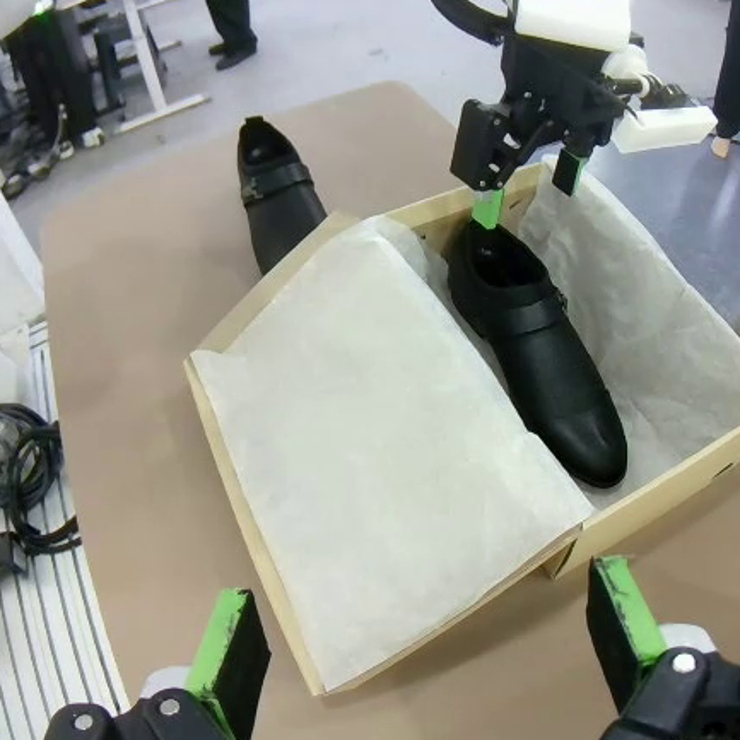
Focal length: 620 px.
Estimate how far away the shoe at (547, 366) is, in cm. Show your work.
Real span: about 24.0 cm
Opposite edges: (465, 228), (616, 482)
Apparent span = sqrt((616 - 465)^2 + (482 - 228)^2) = 295 px
Distance from the camera = focal length * real span / apparent span = 620 * 24.0 / 295 = 50.4 cm
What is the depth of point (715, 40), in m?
2.42
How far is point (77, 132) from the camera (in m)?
2.28
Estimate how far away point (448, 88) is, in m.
2.22
